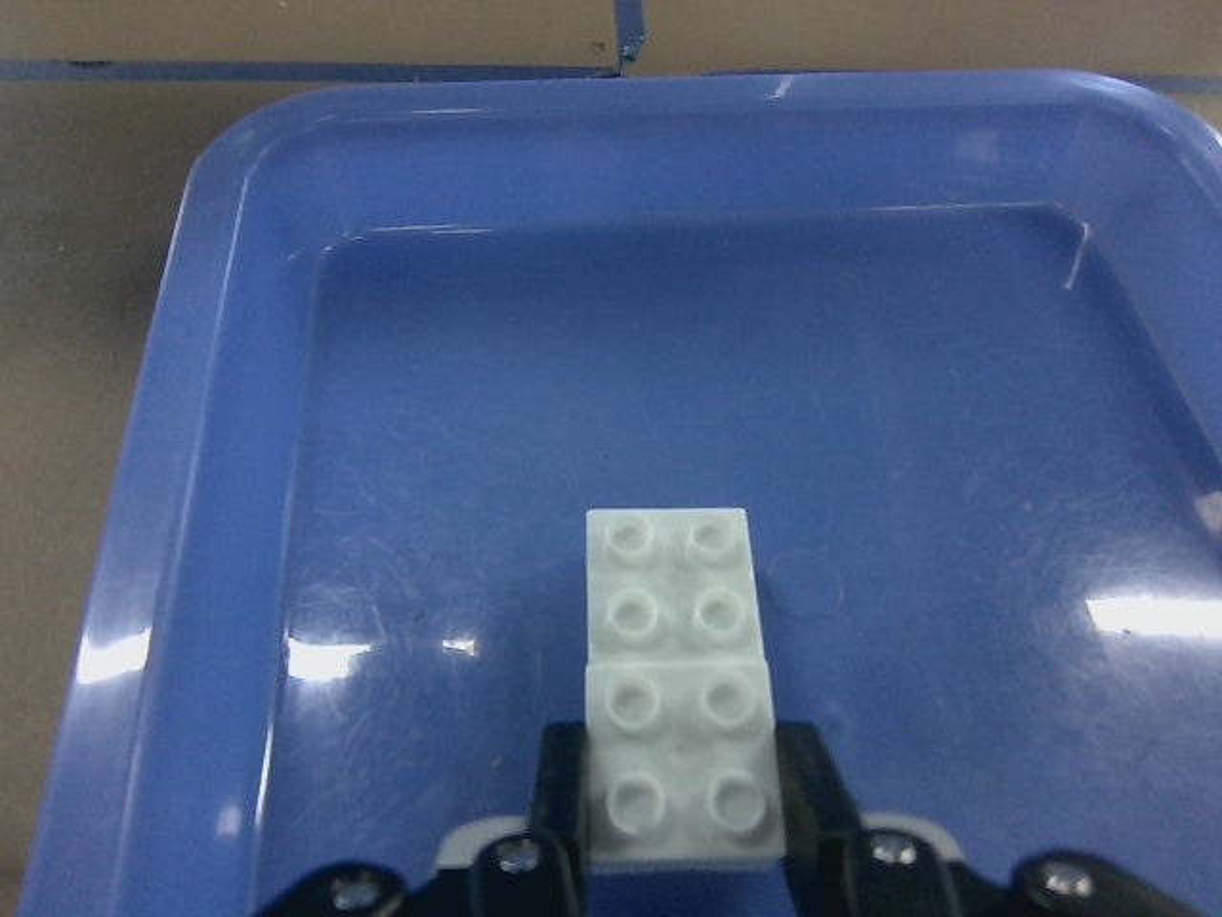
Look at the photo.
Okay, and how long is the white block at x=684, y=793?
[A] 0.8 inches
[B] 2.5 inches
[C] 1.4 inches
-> B
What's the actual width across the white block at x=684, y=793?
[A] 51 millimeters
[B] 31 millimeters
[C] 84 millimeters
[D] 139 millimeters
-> B
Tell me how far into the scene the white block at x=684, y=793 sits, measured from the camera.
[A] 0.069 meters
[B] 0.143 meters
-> B
